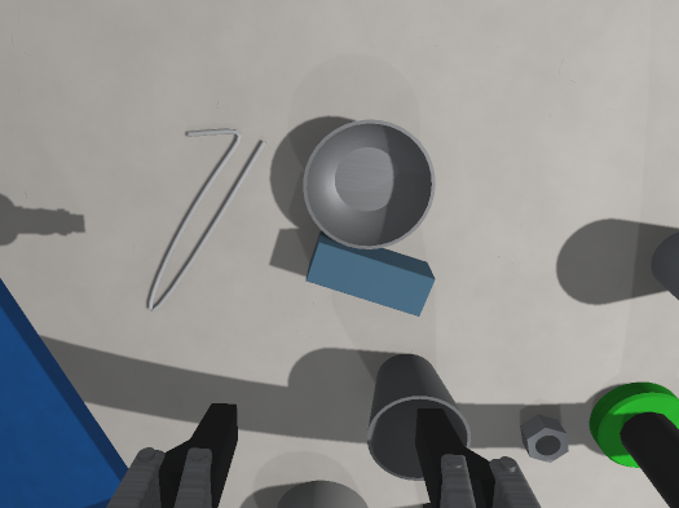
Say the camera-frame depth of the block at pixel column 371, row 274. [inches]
Roughly 15.7 inches
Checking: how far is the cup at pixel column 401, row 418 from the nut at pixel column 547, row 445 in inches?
Roughly 6.3 inches
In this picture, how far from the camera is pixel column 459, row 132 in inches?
Roughly 15.7 inches
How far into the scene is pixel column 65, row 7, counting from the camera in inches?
Roughly 14.5 inches
